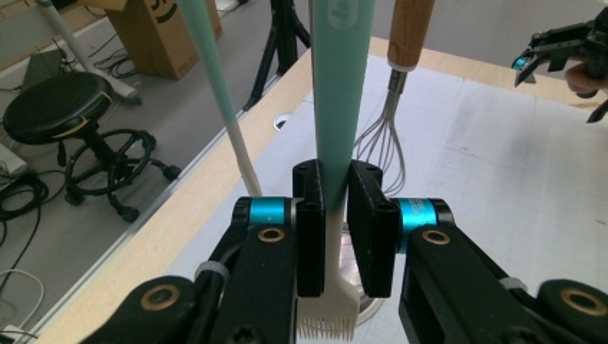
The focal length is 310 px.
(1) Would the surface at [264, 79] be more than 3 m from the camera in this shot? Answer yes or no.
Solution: No
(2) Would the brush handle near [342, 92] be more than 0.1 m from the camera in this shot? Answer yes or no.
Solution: No
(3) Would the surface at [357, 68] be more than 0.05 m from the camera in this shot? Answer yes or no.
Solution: Yes
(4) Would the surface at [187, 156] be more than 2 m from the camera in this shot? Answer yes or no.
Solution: No
